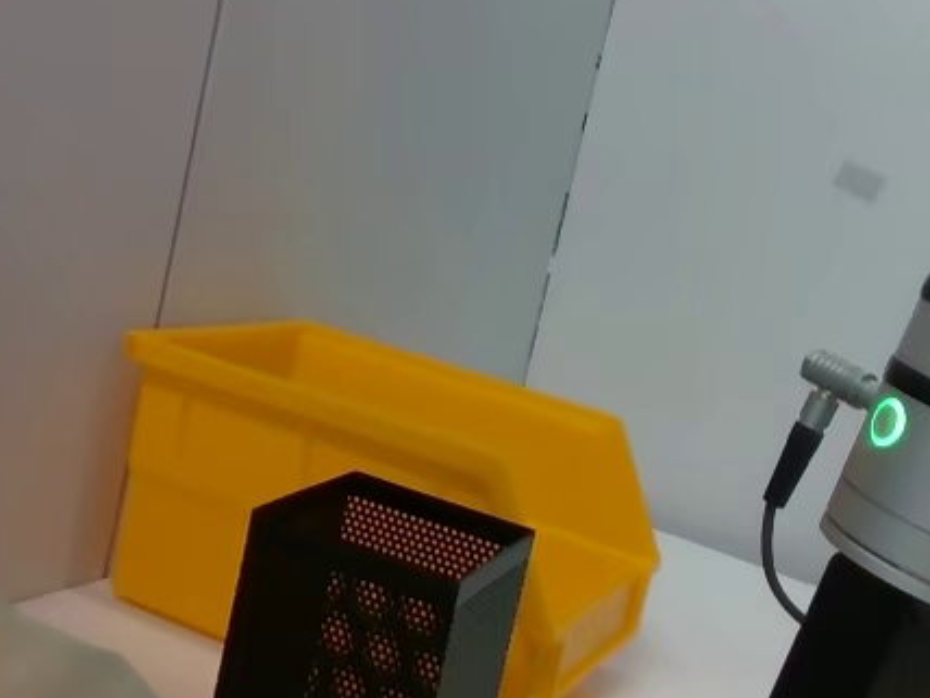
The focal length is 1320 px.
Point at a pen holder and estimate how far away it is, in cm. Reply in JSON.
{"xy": [379, 596], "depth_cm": 39.6}
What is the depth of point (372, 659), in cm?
39.9
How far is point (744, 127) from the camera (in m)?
0.916
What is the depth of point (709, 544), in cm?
93.2
